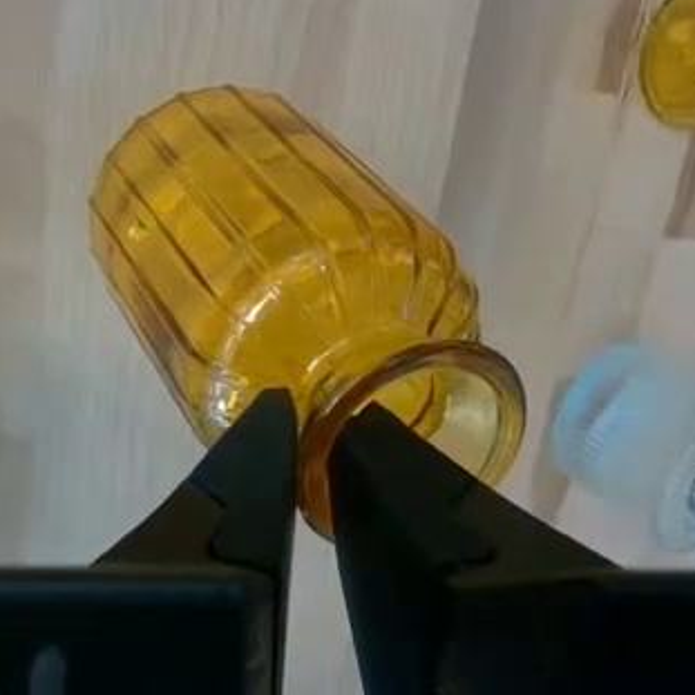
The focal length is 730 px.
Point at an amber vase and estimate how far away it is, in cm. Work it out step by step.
Location: (269, 260)
Edges: (170, 388), (437, 229)
Span in the image = √((437 - 170)² + (388 - 229)²) = 311 px
True span ≈ 5.4 cm
Distance = focal length · true span / span in the image = 730 · 5.4 / 311 = 12.7 cm
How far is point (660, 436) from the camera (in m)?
0.29
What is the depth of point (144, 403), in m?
0.23
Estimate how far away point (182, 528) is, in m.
0.06
